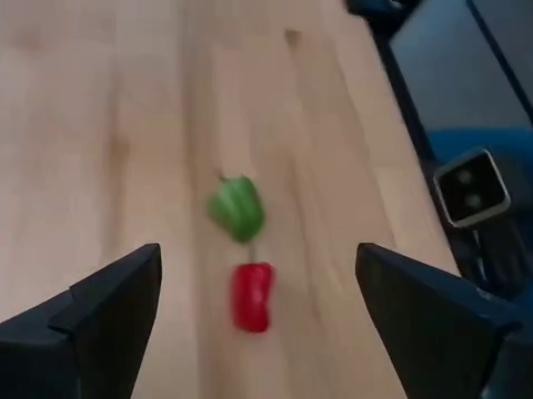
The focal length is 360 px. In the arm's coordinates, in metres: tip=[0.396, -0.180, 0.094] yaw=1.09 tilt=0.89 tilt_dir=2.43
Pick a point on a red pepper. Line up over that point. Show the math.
Red pepper: at (253, 275)
Spot straight below the gripper: (198, 325)
Offset right in the image ~ 0.023 m
Offset up in the image ~ 0.021 m
Image right, in the arm's axes = (cos(yaw), sin(yaw)) = (cos(1.09), sin(1.09)) = (0.462, 0.887)
Image up, in the arm's axes = (-sin(yaw), cos(yaw)) = (-0.887, 0.462)
Move = offset right * image right + offset up * image up = 0.023 * (0.462, 0.887) + 0.021 * (-0.887, 0.462) = (-0.008, 0.030) m
New position = tip + move = (0.396, -0.180) + (-0.008, 0.030) = (0.388, -0.150) m
Distance to move = sqrt((-0.008)**2 + 0.030**2) = 0.031 m
Lined up before the move (within 0.02 m)? 0.031 >= 0.02, so no
